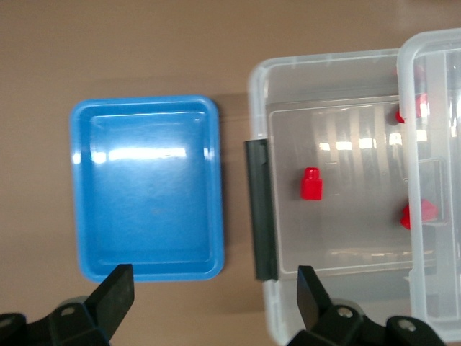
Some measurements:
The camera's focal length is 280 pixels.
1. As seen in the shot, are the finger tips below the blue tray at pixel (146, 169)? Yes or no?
yes
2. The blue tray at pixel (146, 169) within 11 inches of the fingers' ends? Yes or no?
no
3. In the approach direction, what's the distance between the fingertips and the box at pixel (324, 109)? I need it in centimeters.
37 centimeters
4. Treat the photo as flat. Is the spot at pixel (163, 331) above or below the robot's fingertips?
below
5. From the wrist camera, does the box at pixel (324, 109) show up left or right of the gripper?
right
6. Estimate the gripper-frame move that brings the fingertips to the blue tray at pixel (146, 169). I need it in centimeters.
left: 15 centimeters / up: 4 centimeters / forward: 36 centimeters
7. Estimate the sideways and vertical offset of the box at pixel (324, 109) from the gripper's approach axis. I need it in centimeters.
right: 18 centimeters / up: 15 centimeters
